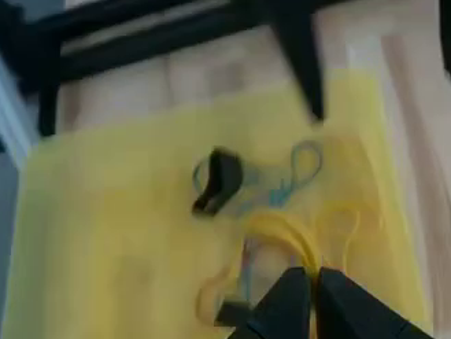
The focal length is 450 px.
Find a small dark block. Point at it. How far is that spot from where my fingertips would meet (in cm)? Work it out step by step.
Where the fingertips would meet: at (320, 293), depth ≈ 10.9 cm
Small dark block: at (214, 177), depth ≈ 33.5 cm
Forward = object depth - fingertip depth = 33.5 - 10.9 = 22.6 cm
Right of the fingertips ≈ -5.7 cm
Down from the fingertips ≈ -4.8 cm
Straight-line distance = √(forward² + right² + down²) = √(22.6² + (-5.7)² + (-4.8)²) = 23.8 cm
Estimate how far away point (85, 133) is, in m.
0.331
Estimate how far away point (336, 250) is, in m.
0.312
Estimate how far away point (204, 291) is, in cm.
32.5
